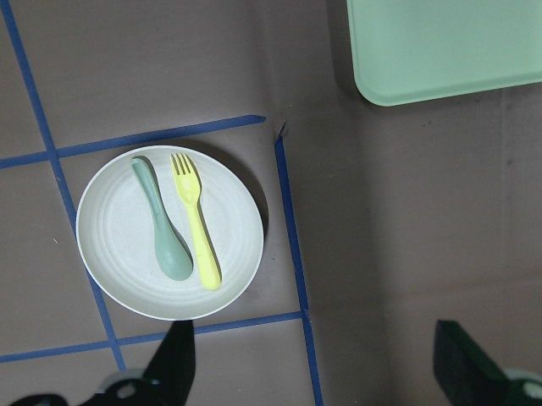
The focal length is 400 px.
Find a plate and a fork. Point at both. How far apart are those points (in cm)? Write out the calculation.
Plate: at (115, 233), depth ≈ 44.4 cm
Fork: at (185, 175), depth ≈ 41.6 cm
Difference across the image ≈ 10.5 cm
Depth difference = 44.4 - 41.6 = 2.8 cm
Total distance = √(difference across the image² + depth difference²) = √(10.5² + 2.8²) = 10.9 cm
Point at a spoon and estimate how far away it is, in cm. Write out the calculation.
Position in the image: (172, 255)
Edge pixels: (130, 163), (182, 279)
Size in pixels = √((182 - 130)² + (279 - 163)²) = 127 px
Real size ≈ 14.5 cm
Depth = focal length × real size / size in pixels = 400 × 14.5 / 127 = 45.7 cm
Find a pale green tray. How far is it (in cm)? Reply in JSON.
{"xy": [420, 50], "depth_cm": 39.3}
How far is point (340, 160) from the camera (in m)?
0.426
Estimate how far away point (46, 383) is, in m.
0.502
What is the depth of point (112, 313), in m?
0.477
